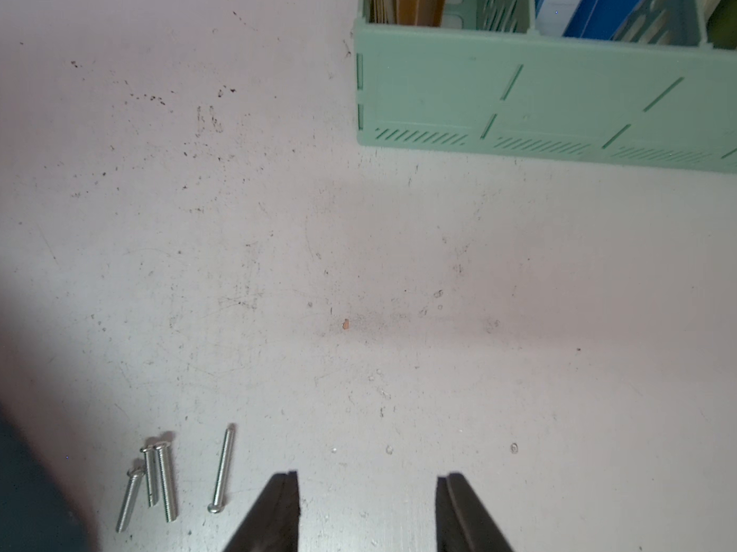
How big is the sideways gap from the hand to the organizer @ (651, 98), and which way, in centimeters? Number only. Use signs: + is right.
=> 14.7
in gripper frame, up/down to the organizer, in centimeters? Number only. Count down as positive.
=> -9.0
